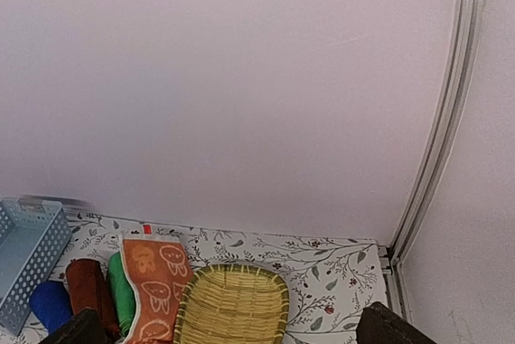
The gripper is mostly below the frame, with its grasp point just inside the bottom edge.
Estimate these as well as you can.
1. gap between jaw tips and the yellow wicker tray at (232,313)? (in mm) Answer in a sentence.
The yellow wicker tray at (232,313) is located 401 millimetres from the end effector's fingertips.
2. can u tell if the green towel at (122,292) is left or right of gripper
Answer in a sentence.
Compared with the jaws, the green towel at (122,292) is off to the left.
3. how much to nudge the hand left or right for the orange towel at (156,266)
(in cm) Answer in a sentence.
The sideways correction needed to align the end effector with the orange towel at (156,266) is 11.7 centimetres left.
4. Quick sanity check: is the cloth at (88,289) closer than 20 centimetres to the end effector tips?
no
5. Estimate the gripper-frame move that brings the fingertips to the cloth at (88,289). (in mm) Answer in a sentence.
The fingertips will meet the cloth at (88,289) after a gripper-frame move of 218 millimetres left, 263 millimetres down and 243 millimetres forward.
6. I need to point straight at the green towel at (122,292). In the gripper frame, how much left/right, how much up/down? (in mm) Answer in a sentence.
The sideways and vertical offset from the gripper's axis to the green towel at (122,292) is 163 millimetres left and 270 millimetres down.
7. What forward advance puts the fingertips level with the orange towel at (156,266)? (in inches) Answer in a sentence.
Looking down the gripper's axis, the fingertips are behind the orange towel at (156,266) by 12.1 inches.
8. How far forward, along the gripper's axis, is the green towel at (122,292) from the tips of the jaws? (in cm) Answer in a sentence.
Along where the gripper points, the separation between its tips and the green towel at (122,292) is 25.0 centimetres.
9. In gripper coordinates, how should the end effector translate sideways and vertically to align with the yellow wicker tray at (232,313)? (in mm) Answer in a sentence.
The alignment correction needed for the yellow wicker tray at (232,313) in gripper coordinates is 8 millimetres right and 312 millimetres down.
